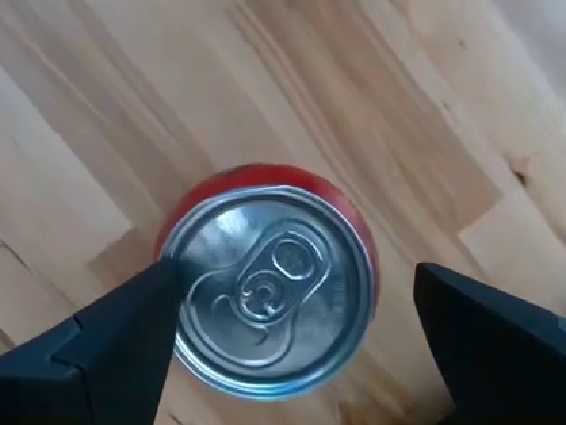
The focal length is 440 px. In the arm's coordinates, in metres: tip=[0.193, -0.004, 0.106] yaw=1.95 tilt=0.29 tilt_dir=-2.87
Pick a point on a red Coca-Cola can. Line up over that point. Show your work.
Red Coca-Cola can: pixel (264, 284)
Spot straight below the gripper: (308, 279)
Offset right in the image ≈ -0.011 m
Offset up in the image ≈ -0.002 m
Image right, in the arm's axes = (cos(yaw), sin(yaw)) = (cos(1.95), sin(1.95)) = (-0.370, 0.929)
Image up, in the arm's axes = (-sin(yaw), cos(yaw)) = (-0.929, -0.370)
Move = offset right * image right + offset up * image up = -0.011 * (-0.370, 0.929) + (-0.002) * (-0.929, -0.370) = (0.006, -0.009) m
New position = tip + move = (0.193, -0.004) + (0.006, -0.009) = (0.199, -0.013) m
Length of the move = sqrt(0.006^2 + (-0.009)^2) = 0.011 m
Already lined up (within 0.02 m)? 0.011 < 0.02, so yes
